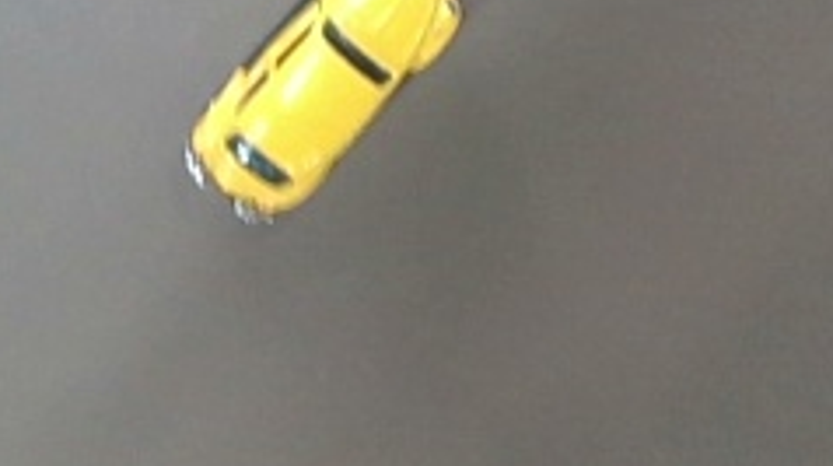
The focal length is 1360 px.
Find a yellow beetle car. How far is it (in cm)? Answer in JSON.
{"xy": [376, 22], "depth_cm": 46.3}
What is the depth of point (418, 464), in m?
0.520
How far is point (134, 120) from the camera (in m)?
0.484
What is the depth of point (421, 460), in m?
0.520
